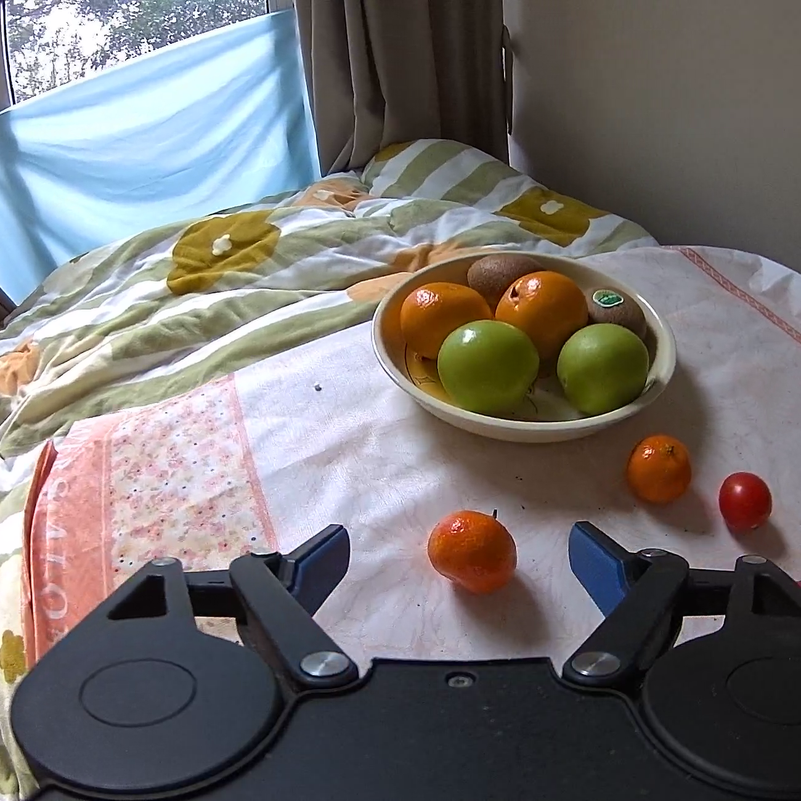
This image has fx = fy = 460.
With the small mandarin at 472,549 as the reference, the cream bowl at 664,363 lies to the right in the picture.
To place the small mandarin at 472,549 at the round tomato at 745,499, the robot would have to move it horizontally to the right in the image.
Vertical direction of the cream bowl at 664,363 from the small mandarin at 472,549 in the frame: up
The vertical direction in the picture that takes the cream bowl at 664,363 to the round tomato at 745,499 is down.
